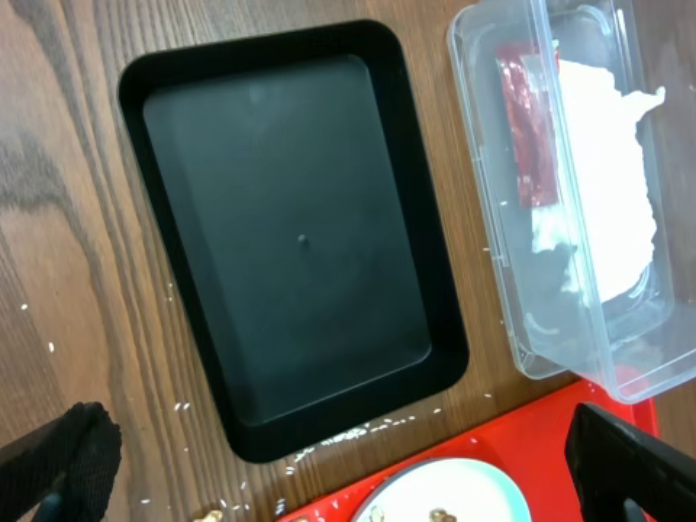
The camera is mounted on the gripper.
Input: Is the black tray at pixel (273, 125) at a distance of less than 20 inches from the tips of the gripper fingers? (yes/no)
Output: Yes
